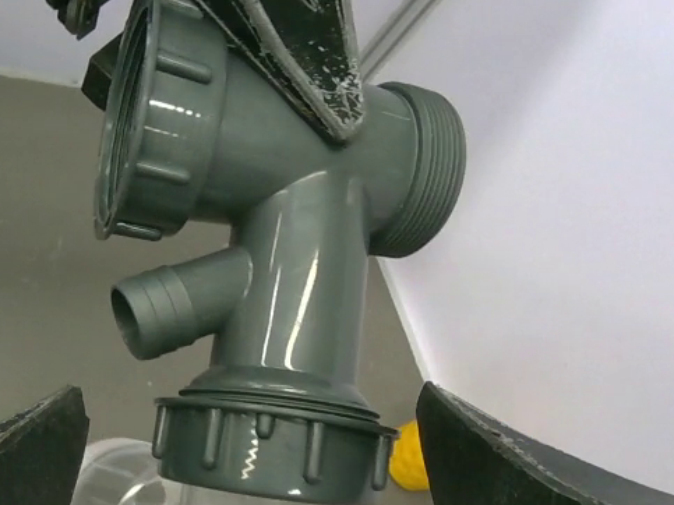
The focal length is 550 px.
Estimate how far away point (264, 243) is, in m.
0.15
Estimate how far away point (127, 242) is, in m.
0.65
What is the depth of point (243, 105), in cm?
13.9
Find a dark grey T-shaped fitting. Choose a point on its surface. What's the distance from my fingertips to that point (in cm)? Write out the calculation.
Where the fingertips would meet: pixel (254, 397), depth ≈ 14.9 cm
Dark grey T-shaped fitting: pixel (204, 144), depth ≈ 13.4 cm
Ahead = object depth - fingertip depth = 13.4 - 14.9 = -1.5 cm
Right of the fingertips ≈ -1.2 cm
Down from the fingertips ≈ -6.4 cm
Distance = √(ahead² + right² + down²) = √((-1.5)² + (-1.2)² + (-6.4)²) = 6.7 cm
